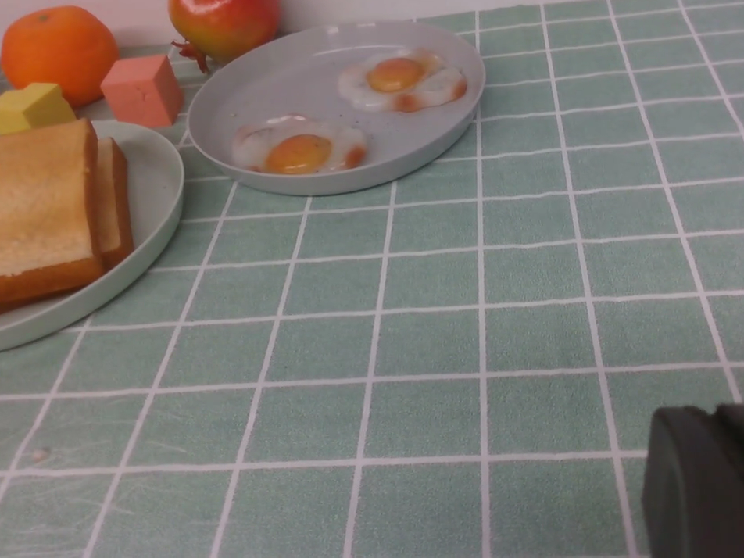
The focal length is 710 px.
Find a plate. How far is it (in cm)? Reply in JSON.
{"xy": [277, 82], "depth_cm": 50.0}
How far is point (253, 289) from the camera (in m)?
0.352
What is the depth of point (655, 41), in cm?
47.6
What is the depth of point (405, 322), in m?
0.322
